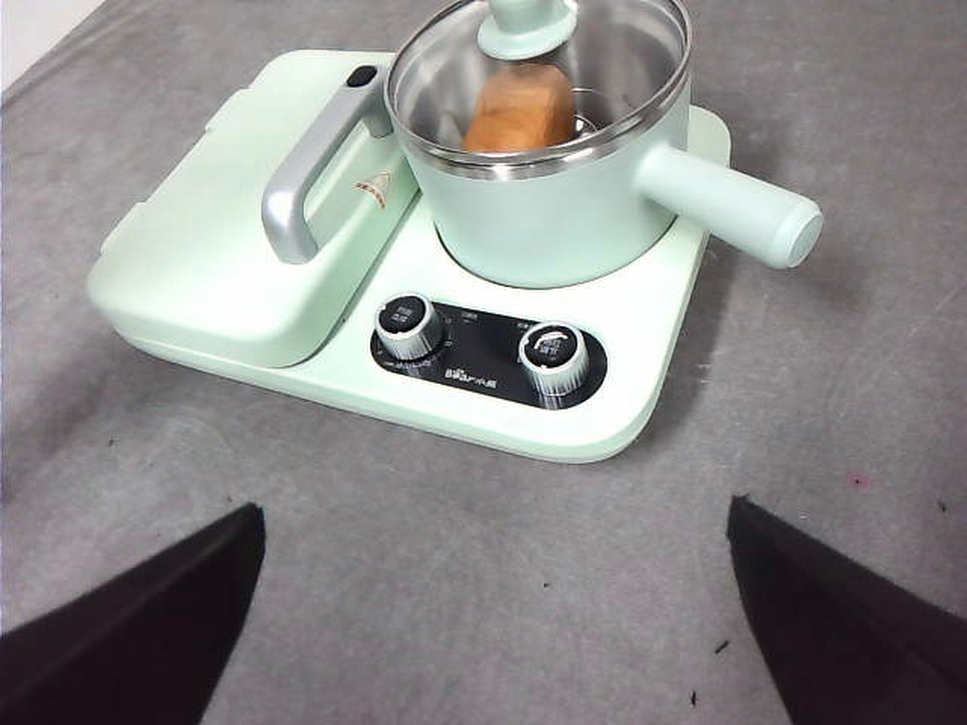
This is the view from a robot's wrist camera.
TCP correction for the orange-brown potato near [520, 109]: right: 12 mm; up: 66 mm
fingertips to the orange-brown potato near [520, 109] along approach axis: 260 mm
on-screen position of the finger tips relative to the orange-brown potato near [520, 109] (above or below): below
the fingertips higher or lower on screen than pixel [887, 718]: higher
